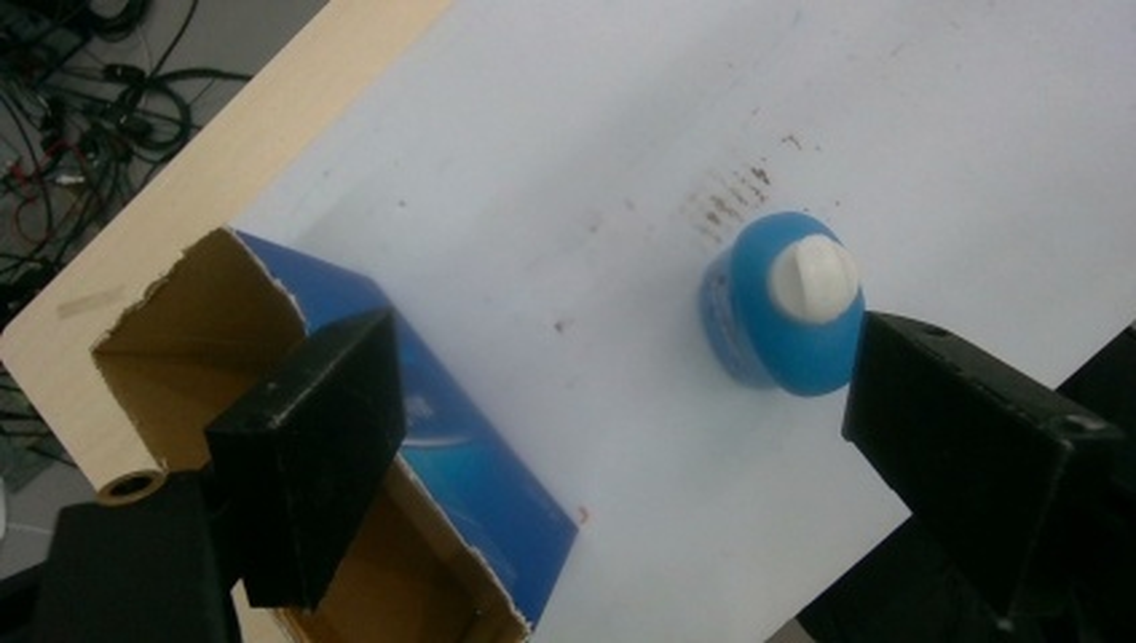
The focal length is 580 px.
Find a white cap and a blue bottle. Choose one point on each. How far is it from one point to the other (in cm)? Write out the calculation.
White cap: at (815, 274), depth ≈ 21.6 cm
Blue bottle: at (783, 298), depth ≈ 22.6 cm
Difference across the image ≈ 1.2 cm
Depth difference = 22.6 − 21.6 = 1.0 cm
Distance = √(difference across the image² + depth difference²) = √(1.2² + 1.0²) = 1.6 cm
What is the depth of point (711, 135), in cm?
42.1
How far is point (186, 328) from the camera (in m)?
0.33
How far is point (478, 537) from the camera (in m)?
0.28
